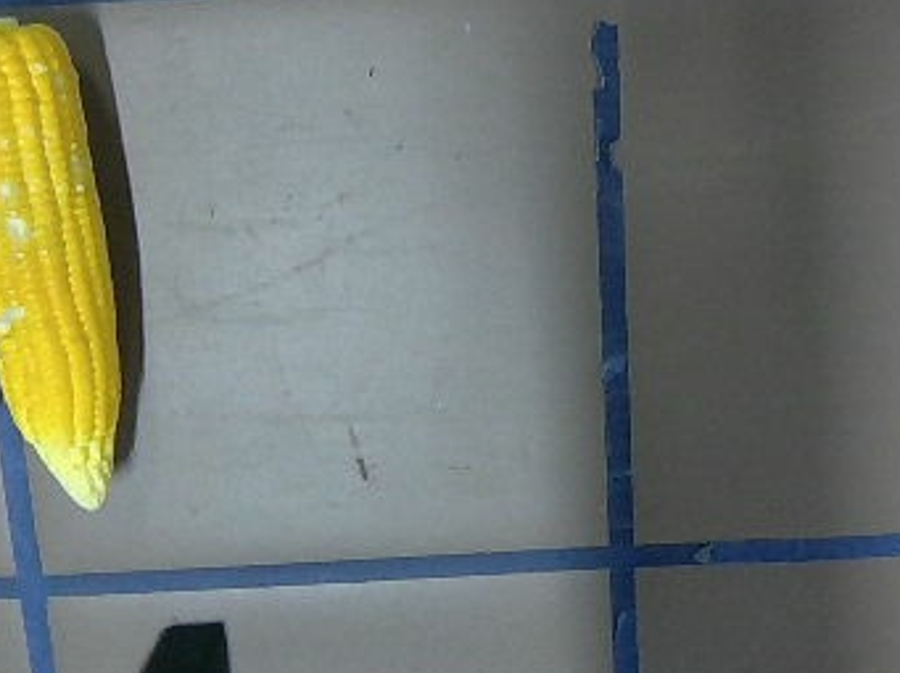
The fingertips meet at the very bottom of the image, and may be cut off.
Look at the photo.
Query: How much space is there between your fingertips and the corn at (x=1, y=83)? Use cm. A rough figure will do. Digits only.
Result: 32
